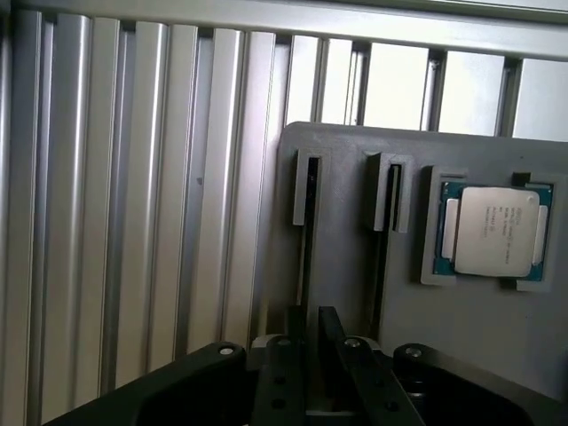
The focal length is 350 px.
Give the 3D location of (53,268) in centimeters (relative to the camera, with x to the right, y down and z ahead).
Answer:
(-12.5, 2.8, 18.8)

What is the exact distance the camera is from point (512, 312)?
7.11 inches

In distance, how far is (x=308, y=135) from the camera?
0.177 metres

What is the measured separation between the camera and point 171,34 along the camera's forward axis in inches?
7.14

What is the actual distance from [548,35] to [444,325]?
0.528 ft

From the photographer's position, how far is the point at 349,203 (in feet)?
0.582

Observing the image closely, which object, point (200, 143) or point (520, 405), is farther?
point (200, 143)

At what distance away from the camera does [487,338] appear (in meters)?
0.181

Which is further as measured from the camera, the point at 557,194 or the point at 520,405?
the point at 557,194

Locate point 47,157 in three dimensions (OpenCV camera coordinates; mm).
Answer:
(-126, -32, 185)

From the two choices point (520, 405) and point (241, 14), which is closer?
point (520, 405)

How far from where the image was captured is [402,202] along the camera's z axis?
156 mm

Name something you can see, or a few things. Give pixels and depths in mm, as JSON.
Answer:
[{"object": "processor chip", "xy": [493, 230], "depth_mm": 164}, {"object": "ram", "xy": [308, 240], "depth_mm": 177}]

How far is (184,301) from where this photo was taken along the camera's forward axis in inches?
7.52

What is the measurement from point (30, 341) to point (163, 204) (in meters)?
0.107

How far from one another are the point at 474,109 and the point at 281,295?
14.1 cm

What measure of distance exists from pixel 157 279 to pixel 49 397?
0.091 meters

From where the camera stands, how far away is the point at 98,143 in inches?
7.25
